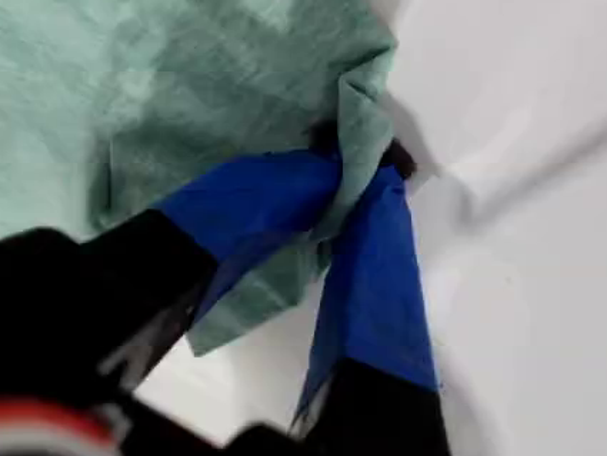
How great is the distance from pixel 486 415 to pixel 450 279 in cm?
4.8

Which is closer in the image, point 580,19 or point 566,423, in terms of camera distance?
point 580,19

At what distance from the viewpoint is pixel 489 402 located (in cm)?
20.1

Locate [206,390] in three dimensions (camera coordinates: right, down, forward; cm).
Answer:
(-3.3, 5.6, 24.5)

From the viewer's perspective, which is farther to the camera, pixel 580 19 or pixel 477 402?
pixel 477 402

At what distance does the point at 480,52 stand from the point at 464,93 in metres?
0.010

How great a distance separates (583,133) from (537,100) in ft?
0.042

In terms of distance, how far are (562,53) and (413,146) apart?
1.57 inches

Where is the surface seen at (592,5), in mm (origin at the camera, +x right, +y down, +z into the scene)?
(59, -45, 139)

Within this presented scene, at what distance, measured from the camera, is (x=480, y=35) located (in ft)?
0.490

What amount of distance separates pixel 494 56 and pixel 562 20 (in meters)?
0.015

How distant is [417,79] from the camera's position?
15.9 centimetres

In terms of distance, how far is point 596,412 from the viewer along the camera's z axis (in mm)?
190

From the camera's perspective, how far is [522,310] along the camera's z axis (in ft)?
0.596

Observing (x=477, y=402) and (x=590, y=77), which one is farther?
(x=477, y=402)

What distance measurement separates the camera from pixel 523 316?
18.2 cm

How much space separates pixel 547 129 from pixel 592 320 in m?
0.054

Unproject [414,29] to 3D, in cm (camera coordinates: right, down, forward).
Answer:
(2.5, -4.4, 15.3)

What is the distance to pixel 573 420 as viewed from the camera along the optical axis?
0.638 ft

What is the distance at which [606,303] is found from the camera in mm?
172

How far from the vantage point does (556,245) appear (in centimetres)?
16.9
